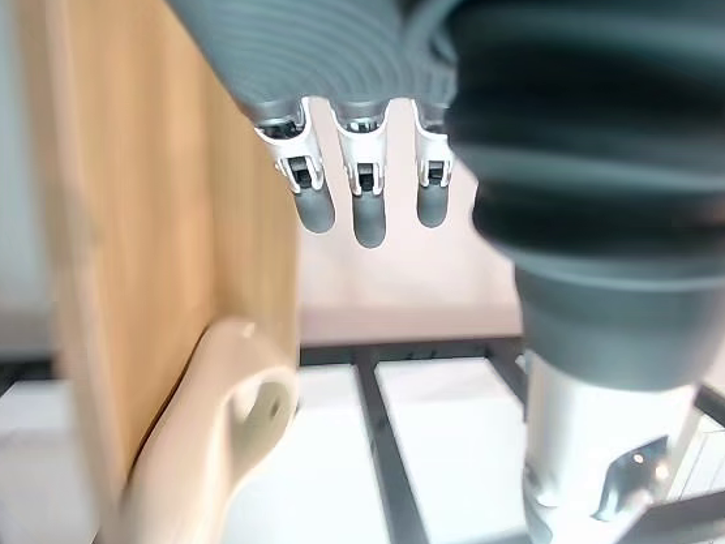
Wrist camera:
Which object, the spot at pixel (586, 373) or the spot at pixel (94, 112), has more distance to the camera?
The spot at pixel (94, 112).
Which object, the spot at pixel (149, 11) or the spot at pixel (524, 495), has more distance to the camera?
The spot at pixel (149, 11).
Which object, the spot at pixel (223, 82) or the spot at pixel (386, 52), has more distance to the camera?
The spot at pixel (223, 82).
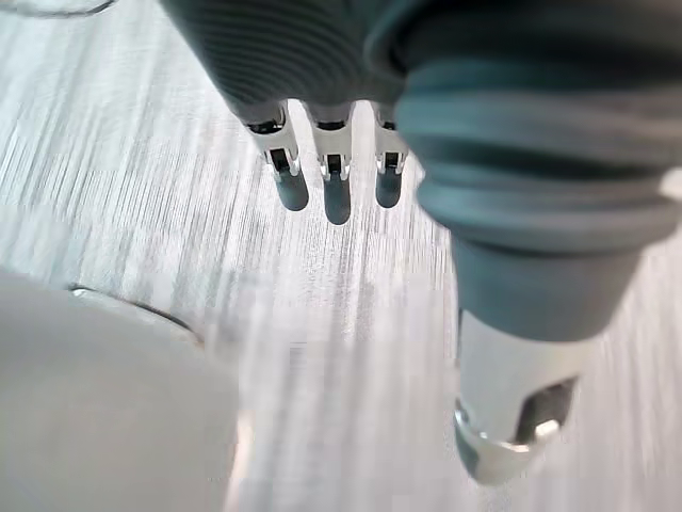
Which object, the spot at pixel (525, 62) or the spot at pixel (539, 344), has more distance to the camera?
The spot at pixel (539, 344).
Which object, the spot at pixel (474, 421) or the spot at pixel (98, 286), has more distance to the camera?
The spot at pixel (98, 286).
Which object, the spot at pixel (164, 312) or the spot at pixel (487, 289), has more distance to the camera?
The spot at pixel (164, 312).
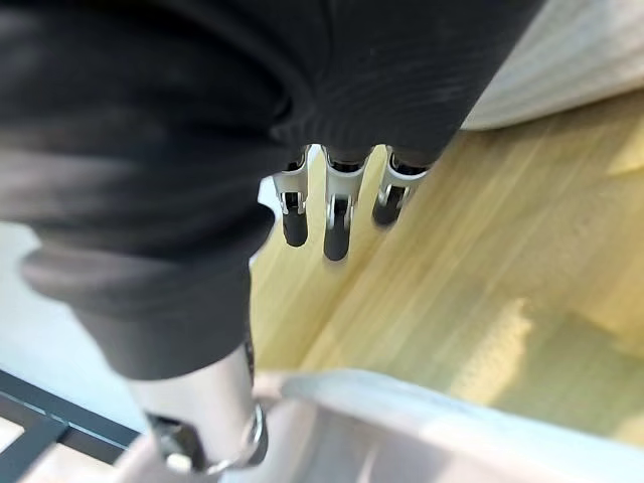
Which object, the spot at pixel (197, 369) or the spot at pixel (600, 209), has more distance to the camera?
The spot at pixel (600, 209).
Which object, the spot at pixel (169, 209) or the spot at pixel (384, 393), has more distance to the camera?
The spot at pixel (384, 393).
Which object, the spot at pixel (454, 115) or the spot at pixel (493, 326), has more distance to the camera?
The spot at pixel (493, 326).
